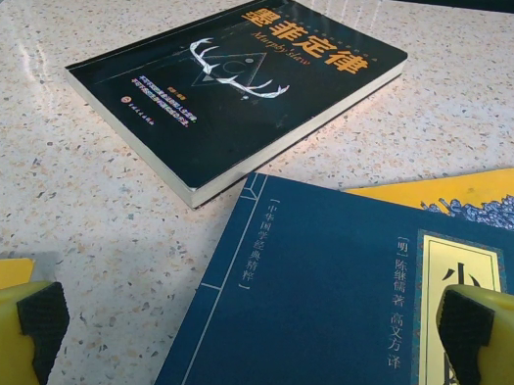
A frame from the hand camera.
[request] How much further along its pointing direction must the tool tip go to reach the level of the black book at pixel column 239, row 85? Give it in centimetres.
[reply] 18.6 centimetres in the pointing direction.
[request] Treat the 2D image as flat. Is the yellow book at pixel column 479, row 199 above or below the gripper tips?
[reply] The yellow book at pixel column 479, row 199 appears above the gripper tips in the 2D image.
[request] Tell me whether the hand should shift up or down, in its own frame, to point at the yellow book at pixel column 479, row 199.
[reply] In the gripper frame, the vertical direction toward the yellow book at pixel column 479, row 199 is down.
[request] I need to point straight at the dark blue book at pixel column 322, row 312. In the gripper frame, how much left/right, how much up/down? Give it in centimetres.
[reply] To center the dark blue book at pixel column 322, row 312 on the tool axis, the gripper moves 2.9 centimetres right and 4.8 centimetres down.
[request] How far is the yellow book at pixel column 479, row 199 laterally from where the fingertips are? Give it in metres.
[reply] Close to 0.123 metres right.
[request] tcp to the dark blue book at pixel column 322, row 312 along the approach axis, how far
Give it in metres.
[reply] The dark blue book at pixel column 322, row 312 is 0.040 metres ahead.
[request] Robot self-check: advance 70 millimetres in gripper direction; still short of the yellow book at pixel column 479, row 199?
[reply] yes
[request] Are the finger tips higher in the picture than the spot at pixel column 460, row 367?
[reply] Yes.
